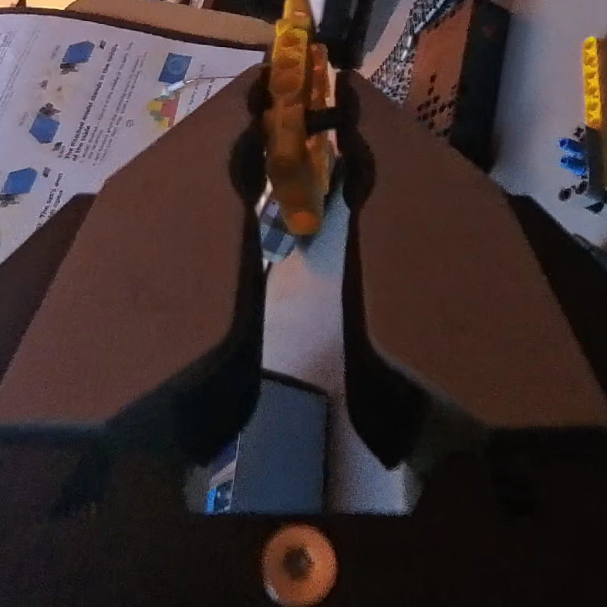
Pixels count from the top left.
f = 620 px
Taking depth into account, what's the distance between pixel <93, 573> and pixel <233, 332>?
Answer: 2.8 cm
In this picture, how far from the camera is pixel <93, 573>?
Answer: 5.7 cm
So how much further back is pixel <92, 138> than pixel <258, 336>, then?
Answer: 44.5 cm
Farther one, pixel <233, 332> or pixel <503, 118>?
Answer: pixel <503, 118>
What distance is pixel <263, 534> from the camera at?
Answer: 5.9 cm
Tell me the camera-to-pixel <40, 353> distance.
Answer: 7.5 cm
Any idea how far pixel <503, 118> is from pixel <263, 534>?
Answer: 29.2 cm
